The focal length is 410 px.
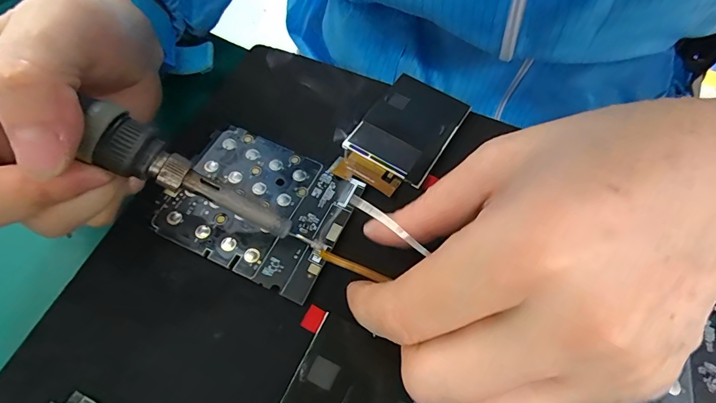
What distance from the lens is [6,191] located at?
0.12m

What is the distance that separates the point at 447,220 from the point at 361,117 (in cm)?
8.6

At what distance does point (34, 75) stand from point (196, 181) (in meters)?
0.05

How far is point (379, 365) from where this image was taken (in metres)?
0.15

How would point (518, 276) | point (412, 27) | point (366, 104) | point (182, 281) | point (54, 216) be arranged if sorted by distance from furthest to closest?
point (412, 27) → point (366, 104) → point (182, 281) → point (54, 216) → point (518, 276)

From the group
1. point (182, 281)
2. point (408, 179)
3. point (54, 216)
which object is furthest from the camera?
point (408, 179)

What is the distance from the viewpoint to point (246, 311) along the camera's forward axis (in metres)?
0.16

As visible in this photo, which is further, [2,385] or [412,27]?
[412,27]

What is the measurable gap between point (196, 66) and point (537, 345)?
217 mm

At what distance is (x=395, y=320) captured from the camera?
0.11 metres

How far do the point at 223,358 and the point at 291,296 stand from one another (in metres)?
0.03

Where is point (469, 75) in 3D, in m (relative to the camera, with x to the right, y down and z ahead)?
(0.082, -0.092, 0.296)

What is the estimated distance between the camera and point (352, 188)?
185mm

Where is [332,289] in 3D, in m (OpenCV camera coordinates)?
(-0.010, 0.035, 0.163)

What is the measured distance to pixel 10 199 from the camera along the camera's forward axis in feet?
0.41

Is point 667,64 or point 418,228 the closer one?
point 418,228

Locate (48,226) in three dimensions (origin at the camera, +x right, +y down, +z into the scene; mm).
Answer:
(-106, 8, 139)

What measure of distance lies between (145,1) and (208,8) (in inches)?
1.48

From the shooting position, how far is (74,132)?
4.81 inches

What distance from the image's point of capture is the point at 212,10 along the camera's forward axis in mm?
237

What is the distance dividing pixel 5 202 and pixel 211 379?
8.7 centimetres

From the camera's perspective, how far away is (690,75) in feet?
1.02
